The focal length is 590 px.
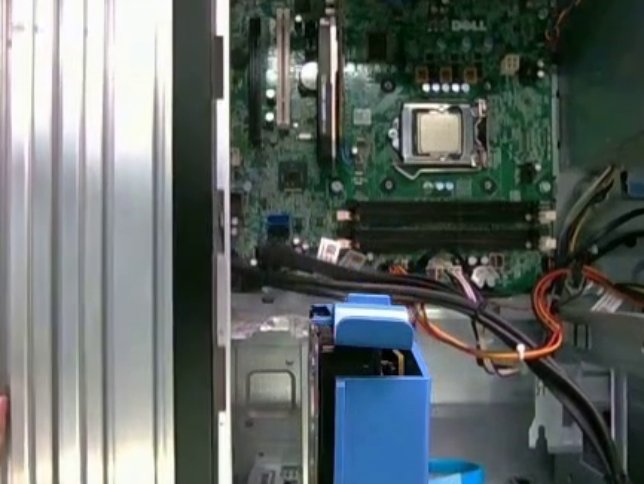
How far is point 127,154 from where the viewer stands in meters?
0.457

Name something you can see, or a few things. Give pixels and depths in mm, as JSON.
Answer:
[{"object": "disk", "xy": [380, 399], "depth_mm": 121}]

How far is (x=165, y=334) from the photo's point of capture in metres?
0.444

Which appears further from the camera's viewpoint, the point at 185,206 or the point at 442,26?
the point at 442,26

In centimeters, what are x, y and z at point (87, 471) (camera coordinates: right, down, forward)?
(-18.3, 17.8, 44.3)

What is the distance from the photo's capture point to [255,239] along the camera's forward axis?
0.436m

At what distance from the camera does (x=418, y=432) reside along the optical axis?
0.120 meters

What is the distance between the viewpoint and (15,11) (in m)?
0.466

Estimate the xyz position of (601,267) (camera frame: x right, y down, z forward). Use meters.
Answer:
(0.214, 0.020, 0.449)

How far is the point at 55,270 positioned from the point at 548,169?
0.383 metres

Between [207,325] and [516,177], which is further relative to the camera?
[516,177]

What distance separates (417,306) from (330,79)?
0.153 metres

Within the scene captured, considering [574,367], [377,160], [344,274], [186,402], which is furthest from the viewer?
[377,160]

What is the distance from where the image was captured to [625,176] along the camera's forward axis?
455 mm

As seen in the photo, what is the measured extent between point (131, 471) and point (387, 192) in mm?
288

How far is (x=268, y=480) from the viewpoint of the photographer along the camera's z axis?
0.403m

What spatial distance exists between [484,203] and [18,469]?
1.340 feet

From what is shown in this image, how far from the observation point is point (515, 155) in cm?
44.7
